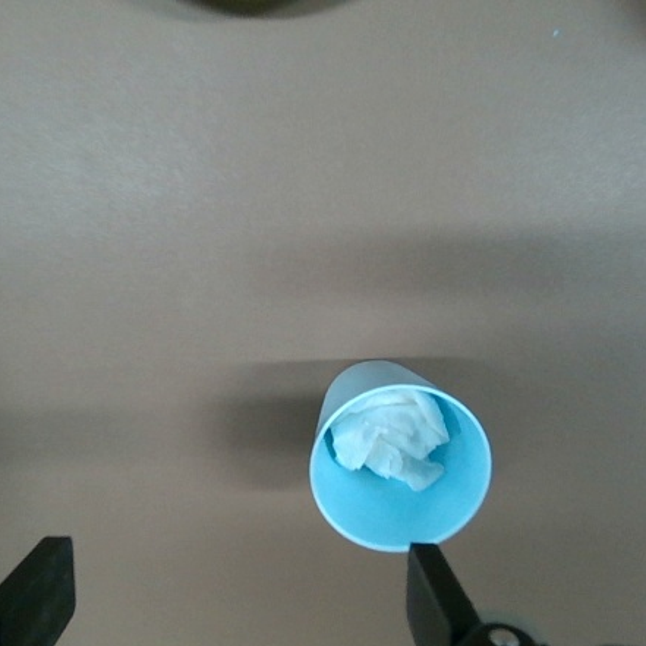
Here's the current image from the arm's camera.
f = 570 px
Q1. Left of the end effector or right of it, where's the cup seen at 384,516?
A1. right

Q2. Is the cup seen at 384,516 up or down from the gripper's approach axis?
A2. down

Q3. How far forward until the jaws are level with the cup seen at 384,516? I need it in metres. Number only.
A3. 0.110

